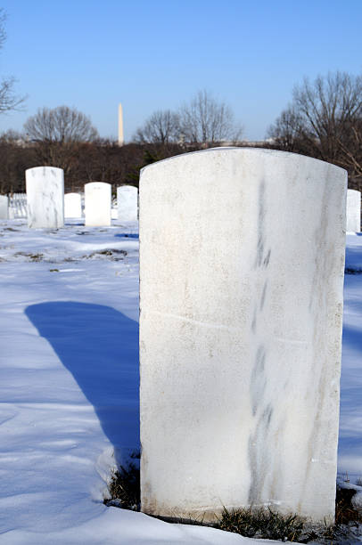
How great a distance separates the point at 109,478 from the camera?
1.81 meters

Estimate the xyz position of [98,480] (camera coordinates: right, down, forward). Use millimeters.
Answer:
(-284, 716, 1745)

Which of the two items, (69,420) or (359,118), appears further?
(359,118)

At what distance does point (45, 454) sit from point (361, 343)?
8.41 feet

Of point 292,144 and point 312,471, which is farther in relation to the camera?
point 292,144

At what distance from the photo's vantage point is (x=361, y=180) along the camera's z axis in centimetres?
2506

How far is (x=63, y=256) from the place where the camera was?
8.10 m

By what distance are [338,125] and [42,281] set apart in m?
31.6

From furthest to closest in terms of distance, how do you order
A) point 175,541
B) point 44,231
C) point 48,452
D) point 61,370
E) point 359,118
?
point 359,118 → point 44,231 → point 61,370 → point 48,452 → point 175,541

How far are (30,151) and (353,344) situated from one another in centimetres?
3677

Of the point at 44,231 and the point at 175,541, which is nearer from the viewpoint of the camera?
the point at 175,541

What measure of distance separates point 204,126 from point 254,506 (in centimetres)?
3456

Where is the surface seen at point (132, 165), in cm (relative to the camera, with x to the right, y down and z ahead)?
(-334, -738, 3488)

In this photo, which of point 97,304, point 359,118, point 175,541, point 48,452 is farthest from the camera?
point 359,118

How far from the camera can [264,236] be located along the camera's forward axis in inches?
61.4

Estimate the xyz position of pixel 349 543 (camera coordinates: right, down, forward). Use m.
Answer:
(0.51, 0.82, 1.53)

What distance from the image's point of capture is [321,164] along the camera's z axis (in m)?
1.56

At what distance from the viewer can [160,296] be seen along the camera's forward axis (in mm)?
1589

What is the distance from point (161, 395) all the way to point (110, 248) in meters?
7.23

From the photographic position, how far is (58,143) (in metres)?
36.2

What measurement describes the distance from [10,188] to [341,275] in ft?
101

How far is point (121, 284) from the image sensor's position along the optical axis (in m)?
5.71

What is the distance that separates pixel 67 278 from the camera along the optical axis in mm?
6074
